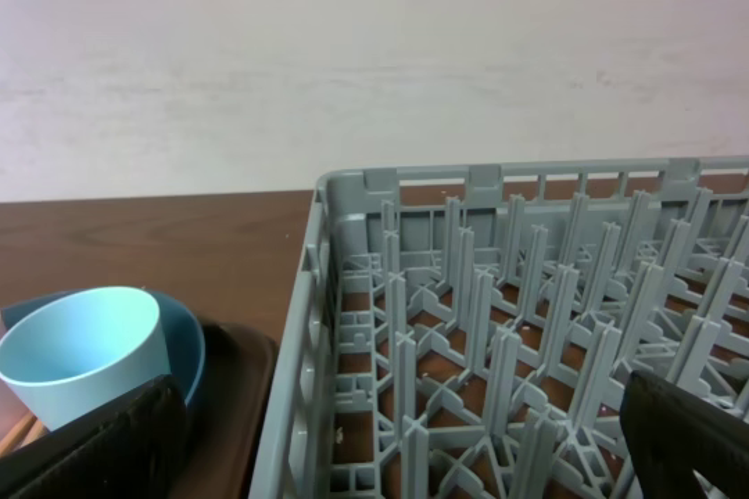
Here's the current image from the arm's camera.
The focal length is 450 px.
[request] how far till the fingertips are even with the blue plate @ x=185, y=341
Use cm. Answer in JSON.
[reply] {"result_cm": 17.5}
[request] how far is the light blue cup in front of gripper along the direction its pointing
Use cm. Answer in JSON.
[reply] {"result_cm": 14.6}
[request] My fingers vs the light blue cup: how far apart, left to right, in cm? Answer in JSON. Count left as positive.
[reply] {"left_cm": 18.9}
